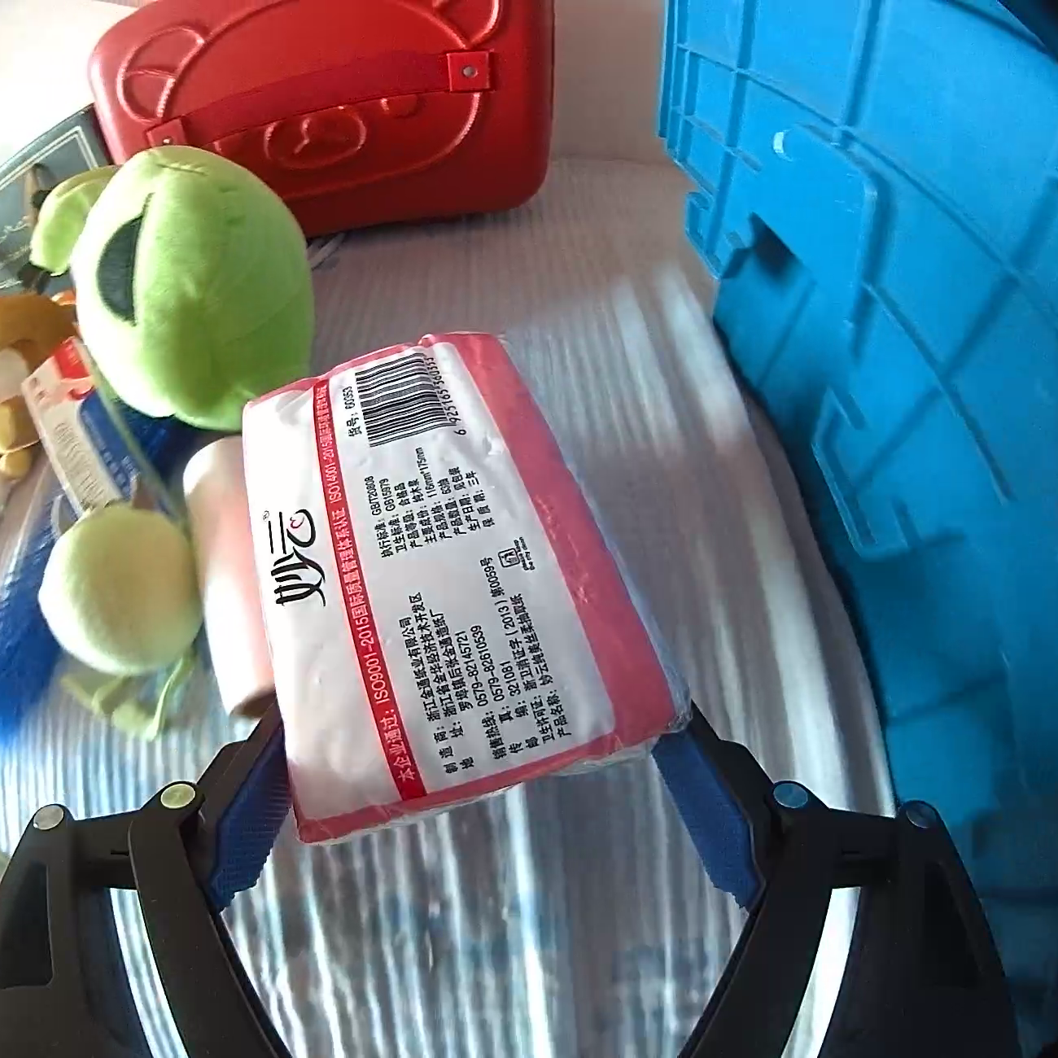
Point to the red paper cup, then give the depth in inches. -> I'd need a view that shows the red paper cup, and this one doesn't.
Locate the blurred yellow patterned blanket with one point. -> There isn't a blurred yellow patterned blanket in this view.
